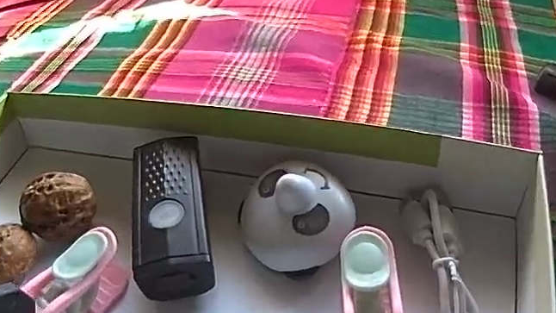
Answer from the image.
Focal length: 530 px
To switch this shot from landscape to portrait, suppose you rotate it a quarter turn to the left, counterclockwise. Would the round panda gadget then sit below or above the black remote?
above
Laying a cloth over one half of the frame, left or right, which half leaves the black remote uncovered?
right
